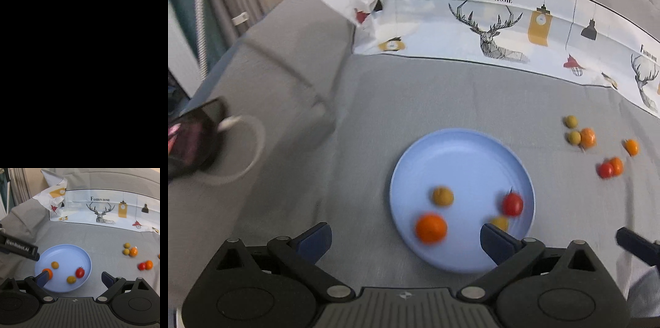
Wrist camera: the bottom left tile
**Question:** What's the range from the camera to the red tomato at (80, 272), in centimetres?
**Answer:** Roughly 28.0 cm

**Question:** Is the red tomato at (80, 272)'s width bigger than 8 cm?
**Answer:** No

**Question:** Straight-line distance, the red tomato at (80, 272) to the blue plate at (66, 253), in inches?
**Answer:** Roughly 4.4 in

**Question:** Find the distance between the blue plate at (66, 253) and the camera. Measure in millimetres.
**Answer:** Roughly 360 mm

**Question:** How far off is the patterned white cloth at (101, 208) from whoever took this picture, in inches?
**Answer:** Roughly 21.9 in

